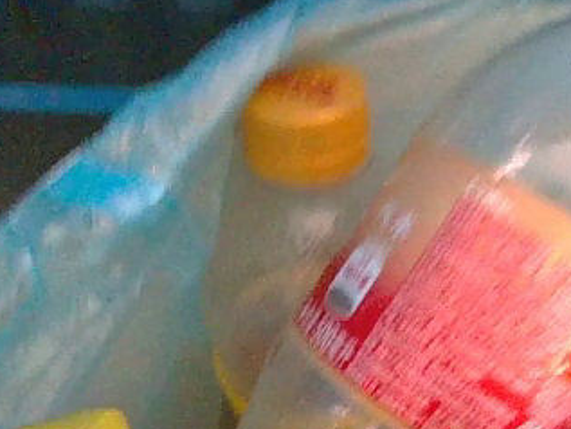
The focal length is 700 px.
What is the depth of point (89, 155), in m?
0.14
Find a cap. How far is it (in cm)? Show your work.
Position in the image: (307, 114)
Opposite edges: (305, 63), (305, 184)
Size in pixels = 184 - 63 = 121 px
Real size: about 2.8 cm
Depth = focal length * real size / size in pixels = 700 * 2.8 / 121 = 16.2 cm
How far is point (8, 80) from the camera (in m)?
0.33
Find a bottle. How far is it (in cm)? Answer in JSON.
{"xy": [294, 193], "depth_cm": 17.0}
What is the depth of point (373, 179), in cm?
17.6
